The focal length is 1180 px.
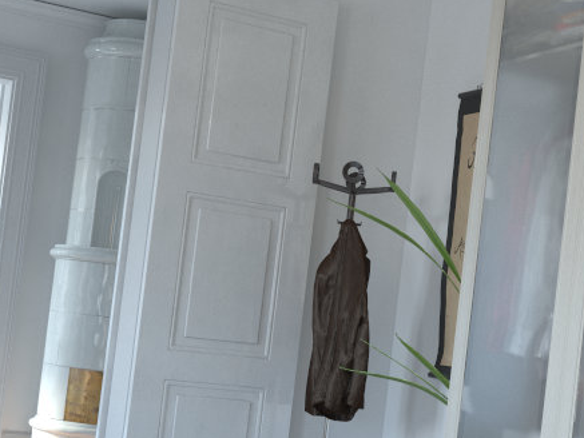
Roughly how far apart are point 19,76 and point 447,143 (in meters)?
3.46

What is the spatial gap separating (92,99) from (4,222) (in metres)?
0.92

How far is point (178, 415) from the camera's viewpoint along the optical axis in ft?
14.7

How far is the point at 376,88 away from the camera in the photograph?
4989mm

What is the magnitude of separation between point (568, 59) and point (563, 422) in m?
3.31

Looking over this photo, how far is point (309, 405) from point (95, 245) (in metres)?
2.99

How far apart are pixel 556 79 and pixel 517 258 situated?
0.95 metres

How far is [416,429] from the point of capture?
472 cm

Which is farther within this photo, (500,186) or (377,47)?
(500,186)

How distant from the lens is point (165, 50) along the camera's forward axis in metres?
4.66

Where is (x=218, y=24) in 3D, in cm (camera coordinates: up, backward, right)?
(74, -462, -28)

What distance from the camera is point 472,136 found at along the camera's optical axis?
4.58 metres

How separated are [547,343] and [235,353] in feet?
5.32

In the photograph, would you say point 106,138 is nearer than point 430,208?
No

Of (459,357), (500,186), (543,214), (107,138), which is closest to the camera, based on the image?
(459,357)

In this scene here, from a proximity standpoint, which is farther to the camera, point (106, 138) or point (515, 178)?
point (106, 138)

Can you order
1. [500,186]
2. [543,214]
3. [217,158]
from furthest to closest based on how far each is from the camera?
[500,186]
[543,214]
[217,158]

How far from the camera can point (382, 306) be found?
4.97m

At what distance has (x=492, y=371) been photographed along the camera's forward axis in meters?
5.61

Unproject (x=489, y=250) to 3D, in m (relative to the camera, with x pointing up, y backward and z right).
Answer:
(-0.16, -5.86, 0.98)

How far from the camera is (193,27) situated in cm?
456

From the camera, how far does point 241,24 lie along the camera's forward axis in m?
4.65

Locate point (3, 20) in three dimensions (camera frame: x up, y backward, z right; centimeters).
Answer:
(121, -738, -176)
